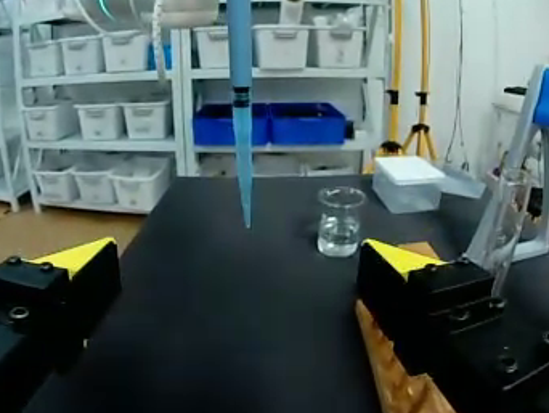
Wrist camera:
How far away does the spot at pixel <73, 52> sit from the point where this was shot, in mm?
1610
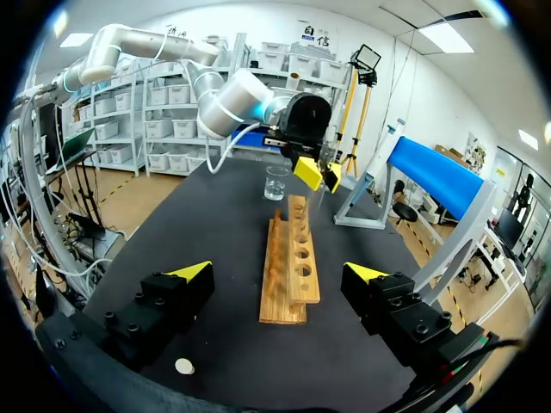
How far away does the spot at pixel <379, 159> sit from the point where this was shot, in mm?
334
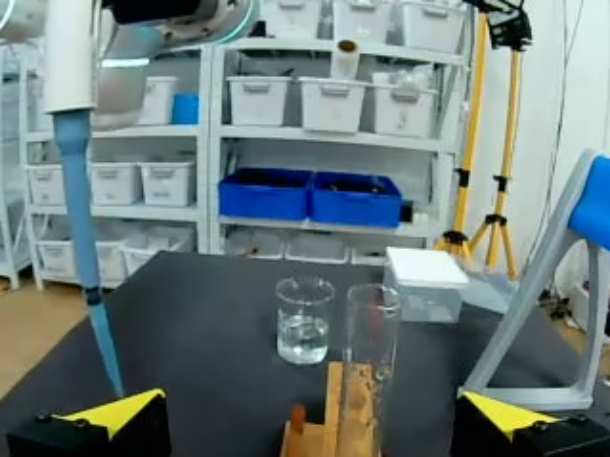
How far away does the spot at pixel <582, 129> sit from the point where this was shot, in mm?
2161
